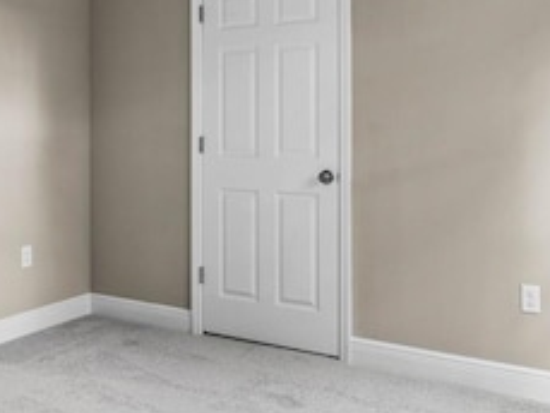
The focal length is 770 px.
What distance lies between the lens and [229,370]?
380cm

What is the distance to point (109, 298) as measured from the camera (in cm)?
469

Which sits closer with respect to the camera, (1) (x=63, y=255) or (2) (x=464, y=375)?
(2) (x=464, y=375)

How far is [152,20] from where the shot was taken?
173 inches

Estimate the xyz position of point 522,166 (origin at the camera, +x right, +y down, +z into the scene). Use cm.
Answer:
(105, -19, 350)

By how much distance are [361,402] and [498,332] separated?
2.26ft

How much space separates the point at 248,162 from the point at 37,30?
4.70 ft

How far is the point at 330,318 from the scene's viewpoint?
13.2ft

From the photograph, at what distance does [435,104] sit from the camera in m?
3.66

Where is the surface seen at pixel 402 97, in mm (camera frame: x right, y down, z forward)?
(593, -529, 3729)

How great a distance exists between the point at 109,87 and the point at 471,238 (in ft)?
7.49

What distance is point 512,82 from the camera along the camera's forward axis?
11.4ft

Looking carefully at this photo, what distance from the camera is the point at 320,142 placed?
13.0 ft

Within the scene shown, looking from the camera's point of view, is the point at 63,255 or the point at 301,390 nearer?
the point at 301,390

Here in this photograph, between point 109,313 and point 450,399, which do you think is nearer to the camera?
point 450,399

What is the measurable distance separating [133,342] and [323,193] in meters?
1.30

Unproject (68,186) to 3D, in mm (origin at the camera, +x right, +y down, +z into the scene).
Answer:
(-1251, -124, 4540)

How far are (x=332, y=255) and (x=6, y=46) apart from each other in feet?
6.80

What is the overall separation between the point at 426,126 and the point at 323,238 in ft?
2.56

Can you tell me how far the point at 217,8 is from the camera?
4.16 m

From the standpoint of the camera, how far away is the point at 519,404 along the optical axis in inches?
138
